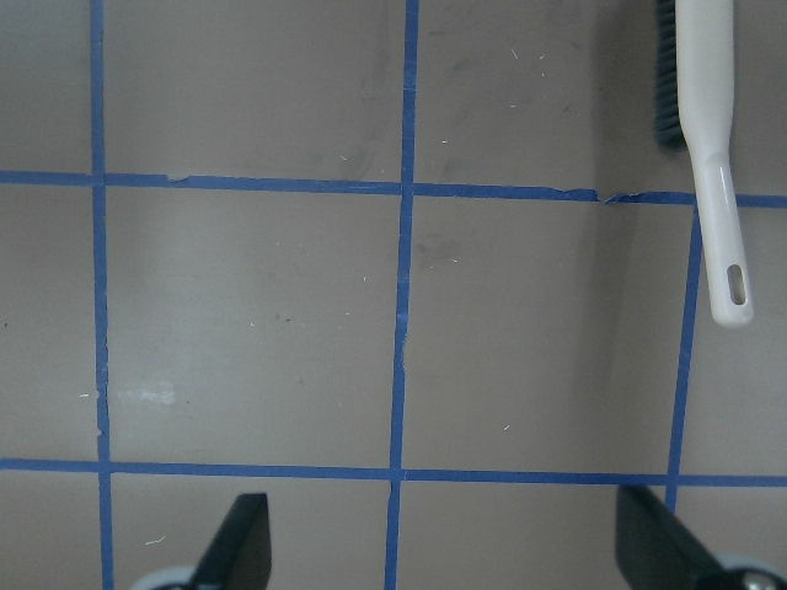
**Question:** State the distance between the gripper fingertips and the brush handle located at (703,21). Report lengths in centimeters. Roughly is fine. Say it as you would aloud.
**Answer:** Forty centimetres

